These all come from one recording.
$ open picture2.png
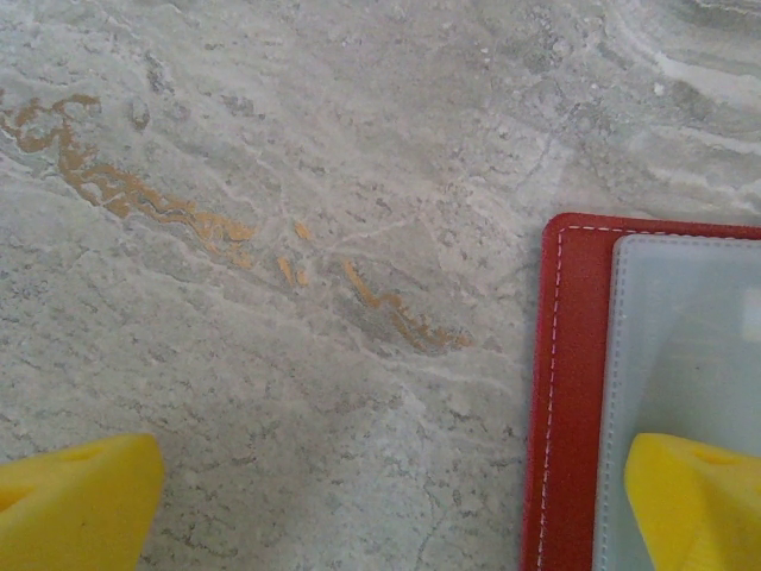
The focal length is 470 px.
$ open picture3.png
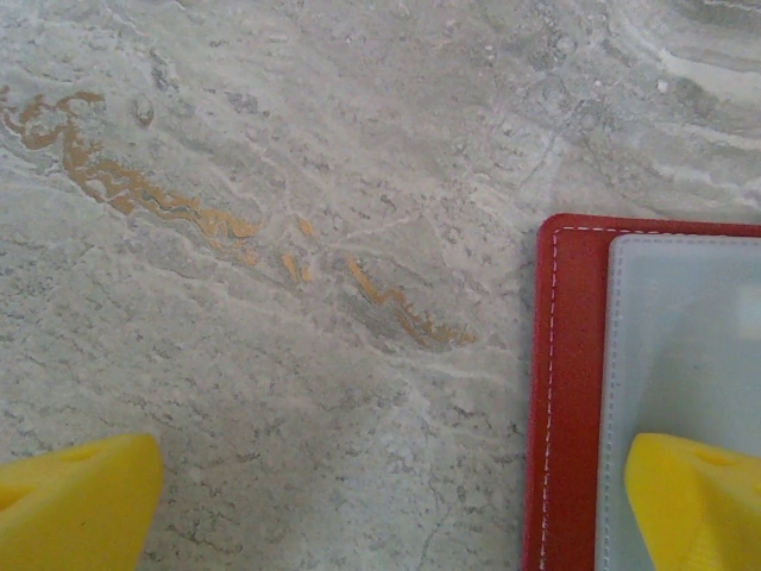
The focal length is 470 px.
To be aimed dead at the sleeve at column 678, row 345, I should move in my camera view up.
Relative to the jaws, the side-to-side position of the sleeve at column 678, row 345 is 6.0 cm to the right.
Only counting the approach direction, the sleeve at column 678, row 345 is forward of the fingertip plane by 1.5 cm.
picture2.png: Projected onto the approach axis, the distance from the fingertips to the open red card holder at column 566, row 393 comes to 1.2 cm.
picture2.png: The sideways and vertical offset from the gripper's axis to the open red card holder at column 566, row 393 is 3.7 cm to the right and 0.8 cm up.
